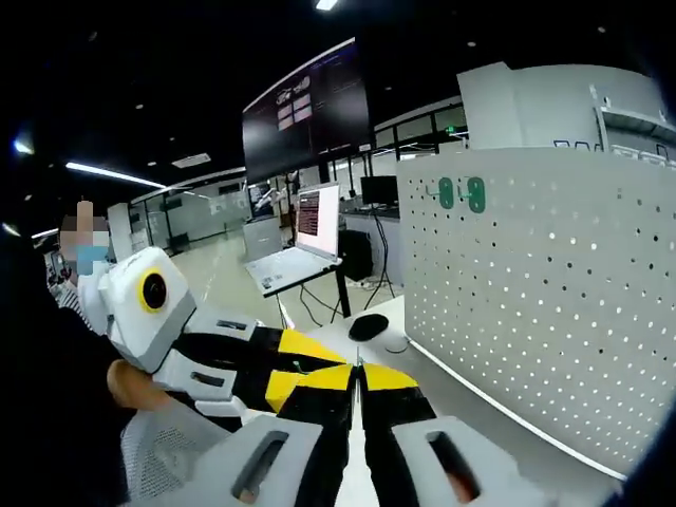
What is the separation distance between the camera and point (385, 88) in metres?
2.585

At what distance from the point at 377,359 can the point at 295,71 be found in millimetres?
845

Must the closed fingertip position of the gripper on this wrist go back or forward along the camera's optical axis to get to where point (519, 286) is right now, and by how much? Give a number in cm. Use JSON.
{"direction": "forward", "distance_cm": 8.1}

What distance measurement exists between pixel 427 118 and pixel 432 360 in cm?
428.1

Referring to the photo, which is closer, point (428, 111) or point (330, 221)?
point (330, 221)

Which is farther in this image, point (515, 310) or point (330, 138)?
point (330, 138)

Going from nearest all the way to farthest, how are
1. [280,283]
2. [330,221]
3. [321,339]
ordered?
[321,339]
[280,283]
[330,221]

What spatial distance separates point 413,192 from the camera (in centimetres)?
34.4

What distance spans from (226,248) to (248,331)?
5.925m

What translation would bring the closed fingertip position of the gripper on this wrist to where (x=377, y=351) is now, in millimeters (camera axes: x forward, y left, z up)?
(323, -47, -142)

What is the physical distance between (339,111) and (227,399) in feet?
1.966

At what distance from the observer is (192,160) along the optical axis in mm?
3696

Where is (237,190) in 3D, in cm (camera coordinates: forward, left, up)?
(484.3, 279.8, 170.5)

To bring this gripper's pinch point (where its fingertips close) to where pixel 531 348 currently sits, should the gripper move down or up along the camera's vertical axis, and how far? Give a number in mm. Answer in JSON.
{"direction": "down", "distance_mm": 55}

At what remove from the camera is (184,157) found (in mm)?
3474

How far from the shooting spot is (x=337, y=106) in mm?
477

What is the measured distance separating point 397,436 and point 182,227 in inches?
252.39

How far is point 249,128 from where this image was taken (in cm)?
72.5

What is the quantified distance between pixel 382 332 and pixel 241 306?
2.387 m

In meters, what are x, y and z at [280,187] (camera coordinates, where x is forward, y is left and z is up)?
(4.479, 1.505, 1.552)

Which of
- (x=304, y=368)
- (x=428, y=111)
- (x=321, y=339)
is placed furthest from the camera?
(x=428, y=111)

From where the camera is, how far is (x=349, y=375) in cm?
8.9

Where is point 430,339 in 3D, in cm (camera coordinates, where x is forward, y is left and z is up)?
(39.1, -15.3, -15.3)

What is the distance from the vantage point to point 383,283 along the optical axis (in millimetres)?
2641

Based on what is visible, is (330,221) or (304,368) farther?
(330,221)

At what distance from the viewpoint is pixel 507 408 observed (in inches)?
8.93

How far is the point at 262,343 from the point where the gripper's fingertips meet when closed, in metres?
0.069
